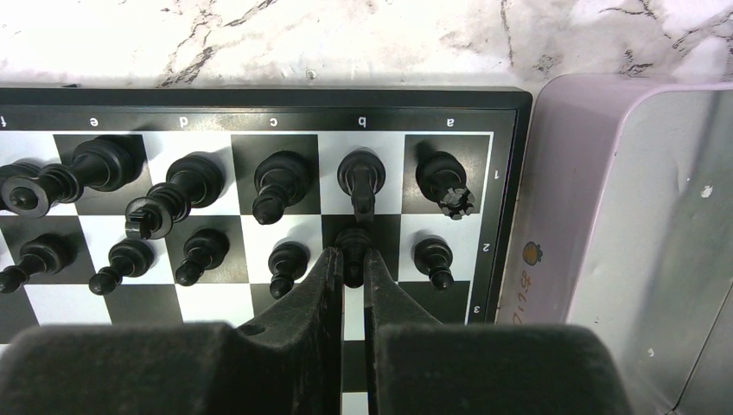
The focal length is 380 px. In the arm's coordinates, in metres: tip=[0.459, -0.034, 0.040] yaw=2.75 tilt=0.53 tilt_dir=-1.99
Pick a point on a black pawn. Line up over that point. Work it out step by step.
Black pawn: at (207, 245)
Where the gripper would land: (356, 235)
Gap right in the picture ~ -0.058 m
Gap up in the picture ~ 0.006 m (measured parallel to the ground, though from here the point appears below the landing spot)
Picture right, in the arm's axes = (cos(yaw), sin(yaw)) = (cos(2.75), sin(2.75)) = (-0.924, 0.382)
Picture up, in the arm's axes = (-sin(yaw), cos(yaw)) = (-0.382, -0.924)
Move = gap right * picture right + gap up * picture up = -0.058 * (-0.924, 0.382) + 0.006 * (-0.382, -0.924) = (0.051, -0.028) m
Goal = tip + move = (0.459, -0.034) + (0.051, -0.028) = (0.510, -0.062) m
Length of the move = sqrt(0.051**2 + (-0.028)**2) = 0.058 m
Lined up before moving (within 0.02 m)? 0.058 >= 0.02, so no
